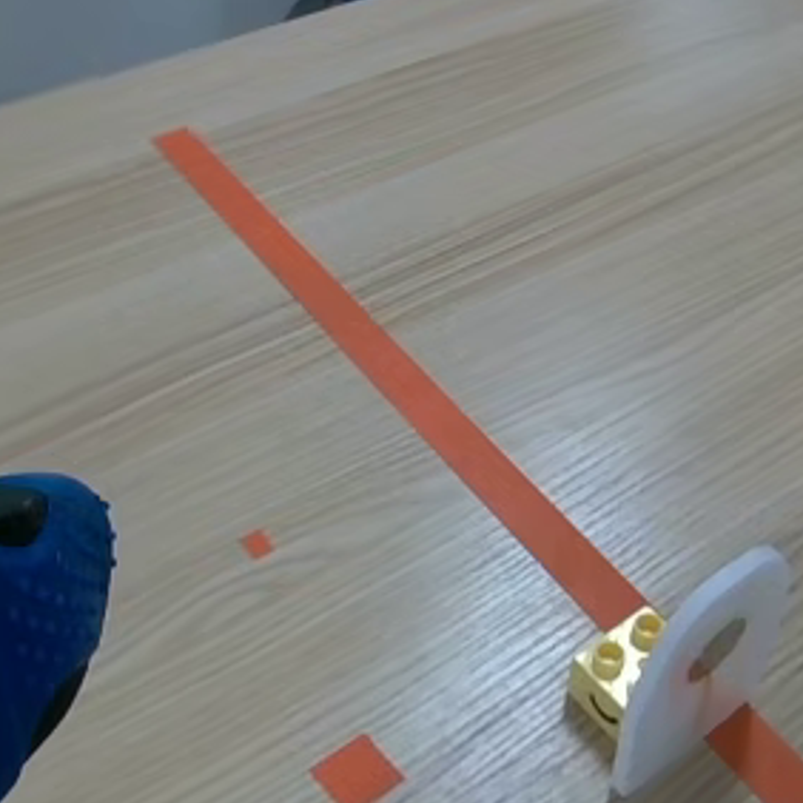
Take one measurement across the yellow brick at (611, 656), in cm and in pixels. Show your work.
Physical size ≈ 3.1 cm
Opposite edges: (586, 714), (629, 618)
Size in pixels = √((629 − 586)² + (714 − 618)²) = 105 px
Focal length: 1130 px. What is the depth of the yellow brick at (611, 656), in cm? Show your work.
Distance from the camera = focal length × physical size / size in pixels = 1130 × 3.1 / 105 = 33.4 cm
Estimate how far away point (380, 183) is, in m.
0.489
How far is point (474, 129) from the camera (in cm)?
51.9
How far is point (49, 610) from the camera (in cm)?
10.1
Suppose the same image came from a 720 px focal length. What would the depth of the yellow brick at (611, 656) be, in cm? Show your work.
Distance from the camera = focal length × physical size / size in pixels = 720 × 3.1 / 105 = 21.3 cm
